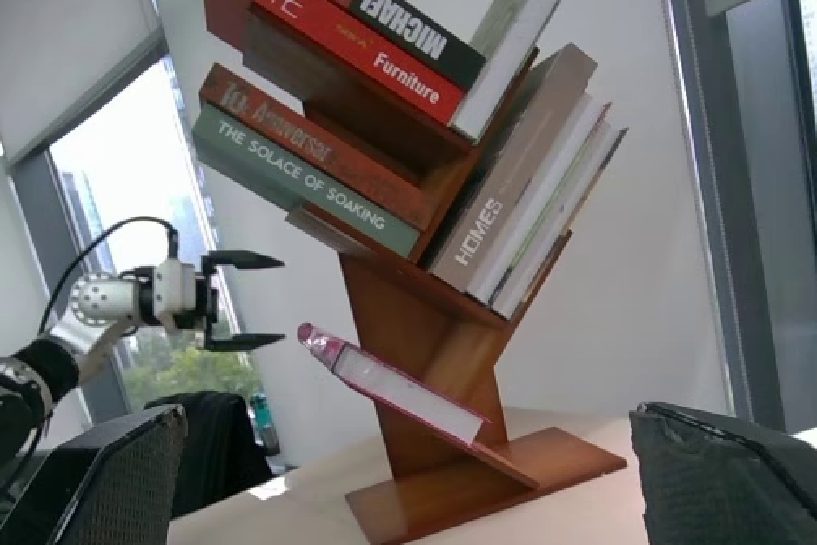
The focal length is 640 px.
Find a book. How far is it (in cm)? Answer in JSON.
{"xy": [232, 148], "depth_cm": 50.2}
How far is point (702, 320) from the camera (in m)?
0.886
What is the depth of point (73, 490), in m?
0.070
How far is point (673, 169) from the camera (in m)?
0.867
